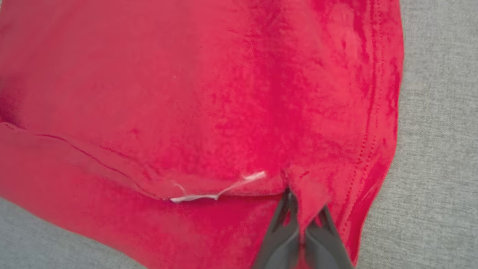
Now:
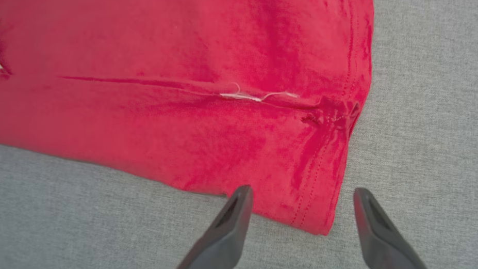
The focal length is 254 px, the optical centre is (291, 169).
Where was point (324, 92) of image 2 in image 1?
[331, 161]
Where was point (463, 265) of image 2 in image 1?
out of view
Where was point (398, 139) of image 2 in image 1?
[431, 226]
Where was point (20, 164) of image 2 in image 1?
[21, 218]
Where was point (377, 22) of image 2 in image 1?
[409, 65]
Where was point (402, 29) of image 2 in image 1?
[443, 74]
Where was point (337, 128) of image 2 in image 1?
[346, 213]
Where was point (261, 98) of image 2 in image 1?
moved
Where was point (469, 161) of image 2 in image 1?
out of view
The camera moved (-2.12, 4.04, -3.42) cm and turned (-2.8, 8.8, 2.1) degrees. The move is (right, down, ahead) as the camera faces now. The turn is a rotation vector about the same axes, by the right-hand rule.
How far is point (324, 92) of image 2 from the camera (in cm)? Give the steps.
Same point in image 1: (331, 161)
Lens distortion: small
Without the rotation = (331, 161) rotated by (2.8, -8.8, -2.1) degrees = (291, 148)
Shift in y = 148 - 92 = 56 px
Pixels from centre = 148 - 169 = -21 px
Depth = (focal length * move down - pixels from centre * move ahead) / shift = (254 * 4.04 - (-21) * (-3.42)) / 56 = (1026.16 - 71.82) / 56 = 954.34 / 56 = 17.0 cm
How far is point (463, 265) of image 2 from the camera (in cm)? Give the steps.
Same point in image 1: out of view, so can't triangulate
Depth ~ 15.6 cm
